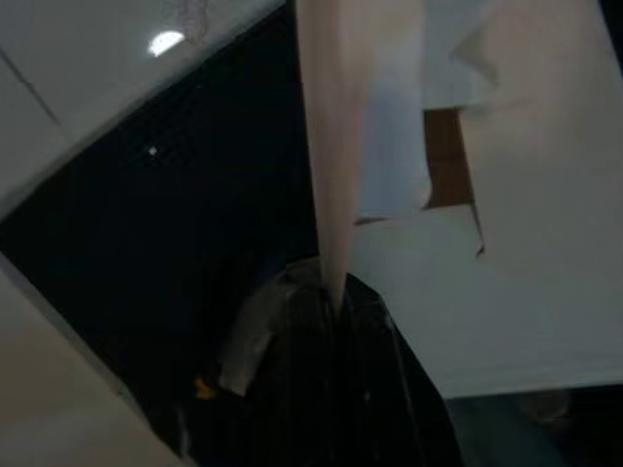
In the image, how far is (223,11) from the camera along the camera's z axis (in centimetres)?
64.2

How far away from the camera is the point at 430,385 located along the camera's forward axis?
0.074 meters

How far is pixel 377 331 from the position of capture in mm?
78

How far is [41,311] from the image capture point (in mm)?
692

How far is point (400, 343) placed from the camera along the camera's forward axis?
0.253ft

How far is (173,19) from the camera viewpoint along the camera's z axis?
0.638m

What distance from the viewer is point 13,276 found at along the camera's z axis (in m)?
0.671

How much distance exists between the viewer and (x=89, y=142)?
649mm

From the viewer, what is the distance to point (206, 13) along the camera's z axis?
641 millimetres
